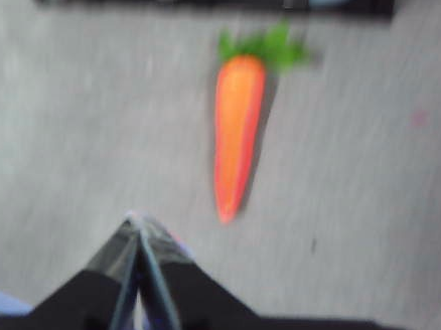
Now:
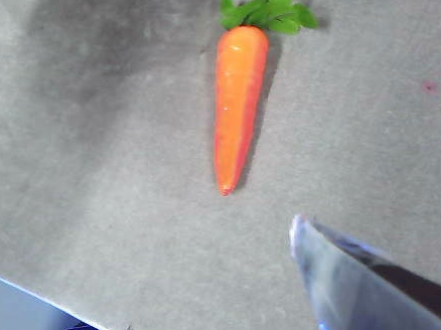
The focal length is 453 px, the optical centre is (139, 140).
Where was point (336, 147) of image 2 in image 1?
[333, 174]
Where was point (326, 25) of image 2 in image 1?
[319, 64]
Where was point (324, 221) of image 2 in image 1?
[324, 243]
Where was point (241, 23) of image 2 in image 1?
[240, 54]
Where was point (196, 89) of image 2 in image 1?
[198, 119]
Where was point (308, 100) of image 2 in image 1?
[304, 130]
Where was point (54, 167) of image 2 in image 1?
[58, 193]
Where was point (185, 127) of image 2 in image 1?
[187, 155]
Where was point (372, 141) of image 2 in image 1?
[366, 168]
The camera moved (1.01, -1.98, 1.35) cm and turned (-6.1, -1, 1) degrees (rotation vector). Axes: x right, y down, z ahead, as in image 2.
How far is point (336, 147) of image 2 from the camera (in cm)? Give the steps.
Match in image 1: (333, 174)
Lens distortion: small
Corrected for the turn = (333, 174) rotated by (6.1, 1, -1) degrees = (342, 122)
Disparity in y = 122 - 147 = -25 px
Pixels from centre = 122 - 140 = -18 px
Depth = (focal length × move down - pixels from centre × move ahead) / disparity = (453 × (-1.98) - (-18) × 1.35) / (-25) = (-896.94 - (-24.3)) / (-25) = -872.64 / (-25) = 34.9 cm
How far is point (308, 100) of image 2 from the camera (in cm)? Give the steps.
Match in image 1: (304, 130)
Lens distortion: small
Corrected for the turn = (304, 130) rotated by (6.1, 1, -1) degrees = (314, 78)
Disparity in y = 78 - 100 = -22 px
Pixels from centre = 78 - 140 = -62 px
Depth = (focal length × move down - pixels from centre × move ahead) / disparity = (453 × (-1.98) - (-62) × 1.35) / (-22) = (-896.94 - (-83.7)) / (-22) = -813.24 / (-22) = 37.0 cm
